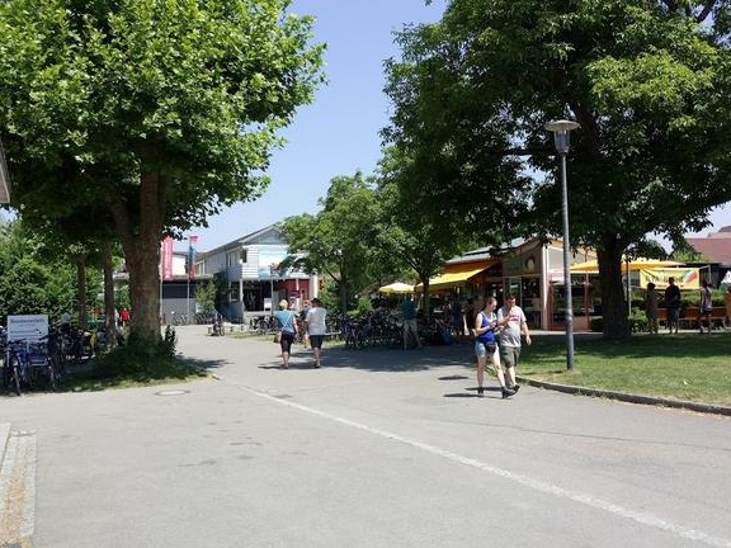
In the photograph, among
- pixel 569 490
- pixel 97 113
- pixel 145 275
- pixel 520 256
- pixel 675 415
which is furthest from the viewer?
pixel 520 256

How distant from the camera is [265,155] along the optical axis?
50.4 ft

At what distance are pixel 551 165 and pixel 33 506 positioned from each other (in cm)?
1785

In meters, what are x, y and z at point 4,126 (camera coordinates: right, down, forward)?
(-6.73, -2.76, 13.20)

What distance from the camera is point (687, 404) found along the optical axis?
393 inches

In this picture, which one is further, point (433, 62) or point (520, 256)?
point (520, 256)

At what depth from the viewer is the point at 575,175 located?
17.3 m

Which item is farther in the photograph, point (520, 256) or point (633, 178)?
point (520, 256)

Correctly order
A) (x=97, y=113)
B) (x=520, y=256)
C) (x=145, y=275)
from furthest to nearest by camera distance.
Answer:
(x=520, y=256) > (x=145, y=275) > (x=97, y=113)

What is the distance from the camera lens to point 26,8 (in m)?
13.8

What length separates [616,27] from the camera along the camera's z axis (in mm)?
16431

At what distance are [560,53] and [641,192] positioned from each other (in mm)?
4394

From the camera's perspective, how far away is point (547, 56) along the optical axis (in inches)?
630

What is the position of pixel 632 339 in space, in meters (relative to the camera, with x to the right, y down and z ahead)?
(7.77, 1.90, 20.21)

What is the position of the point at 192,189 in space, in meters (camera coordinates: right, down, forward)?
(-4.02, -1.96, 16.35)

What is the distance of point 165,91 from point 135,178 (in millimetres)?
4744

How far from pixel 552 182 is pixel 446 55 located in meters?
5.34

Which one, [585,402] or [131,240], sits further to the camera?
[131,240]

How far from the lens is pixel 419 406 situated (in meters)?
11.0

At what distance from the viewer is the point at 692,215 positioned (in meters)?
19.4

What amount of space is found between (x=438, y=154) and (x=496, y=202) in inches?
130

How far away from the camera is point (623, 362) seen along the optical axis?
1462 cm

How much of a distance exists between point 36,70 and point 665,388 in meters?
12.3
